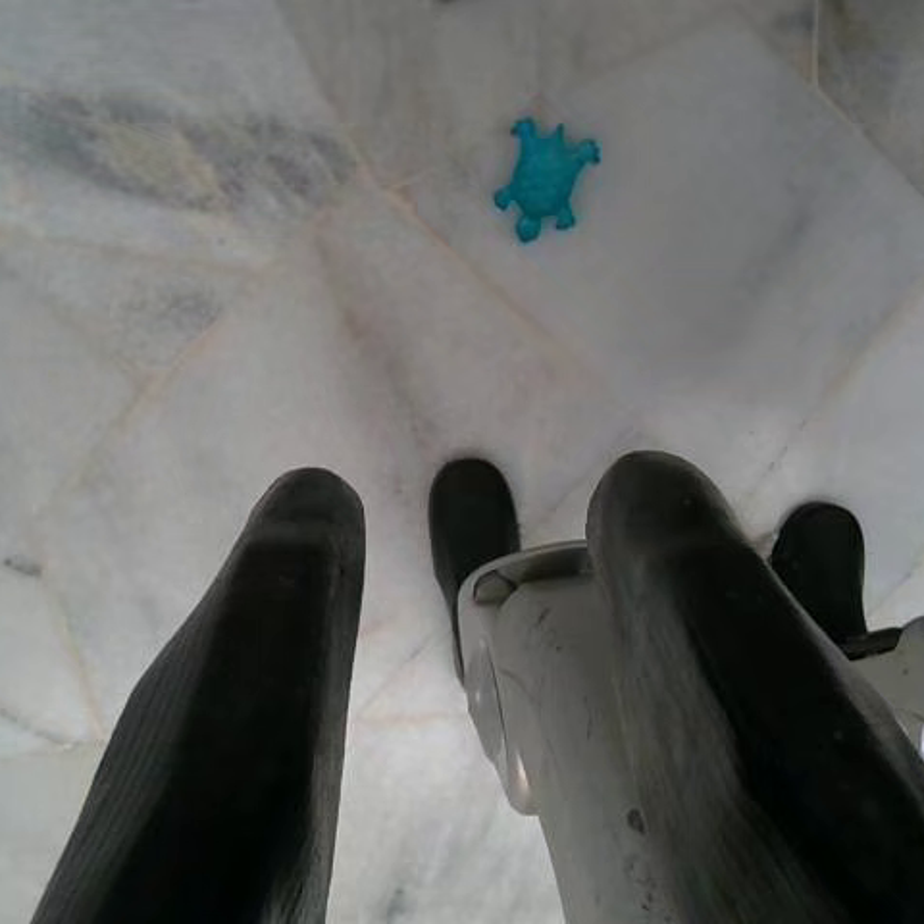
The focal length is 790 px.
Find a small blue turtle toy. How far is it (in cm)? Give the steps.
Pixel: (547, 164)
Opposite edges: (530, 241), (561, 126)
Apparent size = sqrt((561 - 530)**2 + (241 - 126)**2) = 119 px
Physical size ~ 9.2 cm
Distance = focal length * physical size / apparent size = 790 * 9.2 / 119 = 61.1 cm
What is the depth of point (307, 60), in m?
0.626
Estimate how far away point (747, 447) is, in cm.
64.3
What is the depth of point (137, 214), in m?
0.633
